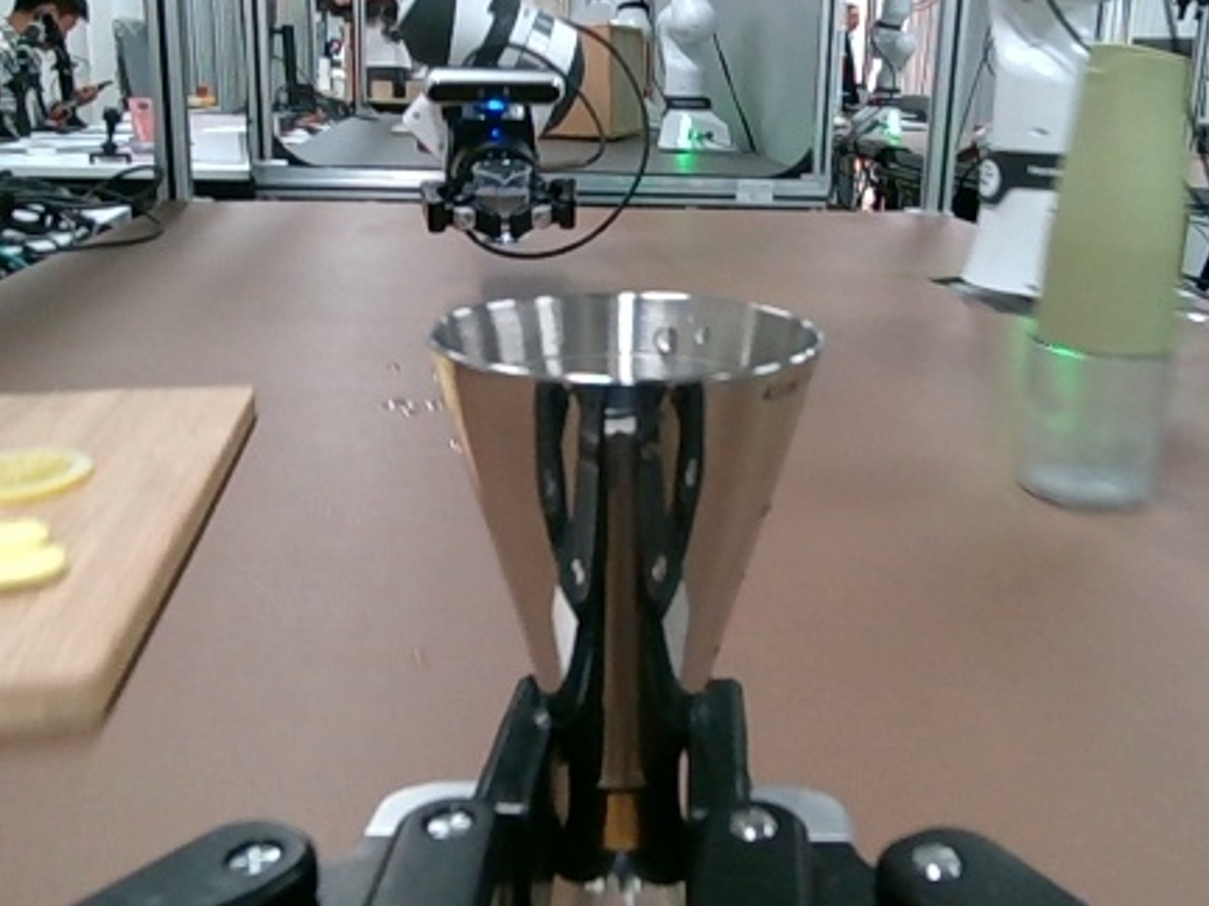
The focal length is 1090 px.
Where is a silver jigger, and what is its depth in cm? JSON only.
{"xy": [625, 420], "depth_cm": 10.7}
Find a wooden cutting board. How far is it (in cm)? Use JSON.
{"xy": [9, 664], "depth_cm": 35.1}
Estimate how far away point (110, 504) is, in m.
0.475
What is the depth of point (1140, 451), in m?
0.563
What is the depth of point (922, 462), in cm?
62.6
